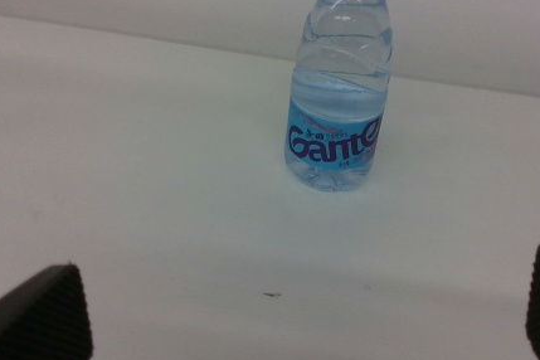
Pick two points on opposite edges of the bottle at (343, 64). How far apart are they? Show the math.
Actual span ≈ 5.9 cm
Edge pixels: (296, 57), (389, 71)
Span in the image = √((389 − 296)² + (71 − 57)²) = 94 px
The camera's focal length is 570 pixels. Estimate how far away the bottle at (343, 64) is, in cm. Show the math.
Distance from the camera = focal length × actual span ÷ span in the image = 570 × 5.9 ÷ 94 = 35.8 cm
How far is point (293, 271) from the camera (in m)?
0.33
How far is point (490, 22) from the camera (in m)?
0.58
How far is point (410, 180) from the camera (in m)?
0.42
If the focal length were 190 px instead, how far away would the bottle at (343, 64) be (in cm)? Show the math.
Distance from the camera = focal length × actual span ÷ span in the image = 190 × 5.9 ÷ 94 = 11.9 cm
